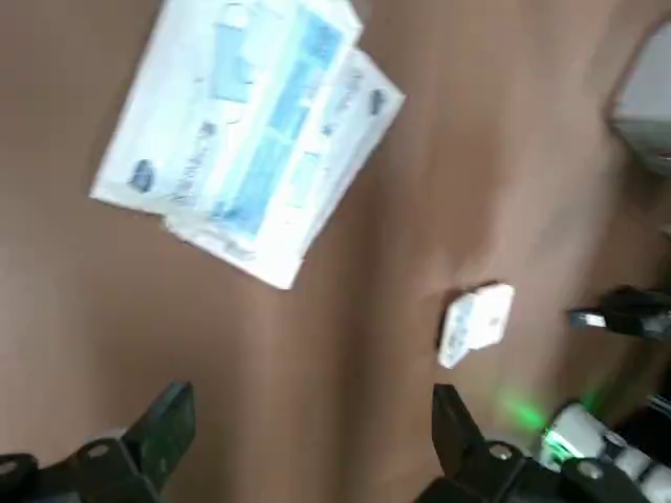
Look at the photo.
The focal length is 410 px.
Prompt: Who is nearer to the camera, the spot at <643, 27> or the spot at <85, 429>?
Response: The spot at <85, 429>.

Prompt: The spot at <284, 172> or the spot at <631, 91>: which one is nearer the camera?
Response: The spot at <284, 172>.

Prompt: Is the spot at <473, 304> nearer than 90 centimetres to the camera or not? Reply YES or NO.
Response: YES.

